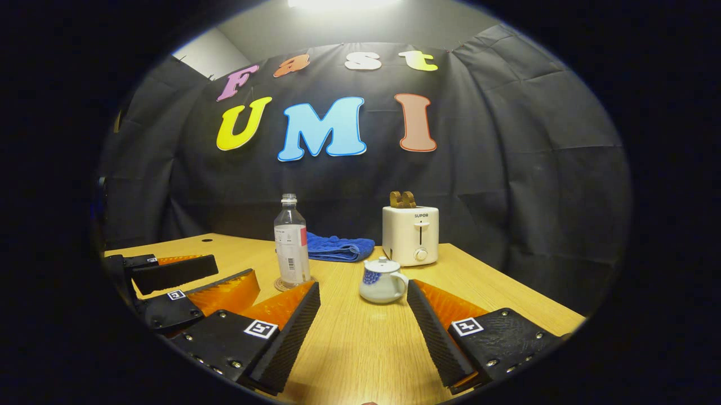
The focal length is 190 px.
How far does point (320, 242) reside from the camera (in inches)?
22.60

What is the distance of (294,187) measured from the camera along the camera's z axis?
644 millimetres

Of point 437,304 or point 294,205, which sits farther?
point 294,205

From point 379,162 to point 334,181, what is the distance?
0.183 m

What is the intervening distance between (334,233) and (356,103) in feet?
1.993

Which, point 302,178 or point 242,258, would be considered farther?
point 302,178

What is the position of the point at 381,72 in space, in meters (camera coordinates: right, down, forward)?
(0.102, -0.764, 0.644)

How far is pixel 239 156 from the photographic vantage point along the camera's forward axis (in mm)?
628

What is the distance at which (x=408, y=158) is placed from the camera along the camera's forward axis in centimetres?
64.4

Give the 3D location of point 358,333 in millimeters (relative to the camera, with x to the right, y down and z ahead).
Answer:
(-3, 182, 174)

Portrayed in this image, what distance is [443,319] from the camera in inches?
3.03

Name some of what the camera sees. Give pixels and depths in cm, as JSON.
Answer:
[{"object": "bottle", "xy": [291, 247], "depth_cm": 28.5}, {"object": "teapot", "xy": [383, 281], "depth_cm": 25.8}, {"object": "wooden table", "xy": [479, 281], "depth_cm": 28.2}, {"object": "folded blue towel", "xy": [338, 247], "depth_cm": 50.7}, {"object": "white toaster", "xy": [410, 234], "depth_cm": 40.1}]

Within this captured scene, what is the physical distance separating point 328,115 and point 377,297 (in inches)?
28.23

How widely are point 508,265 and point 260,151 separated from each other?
1.121 m

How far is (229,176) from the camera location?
631 mm

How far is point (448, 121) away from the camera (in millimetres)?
638

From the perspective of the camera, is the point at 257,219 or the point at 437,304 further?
the point at 257,219

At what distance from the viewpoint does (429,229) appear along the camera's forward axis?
0.400 metres
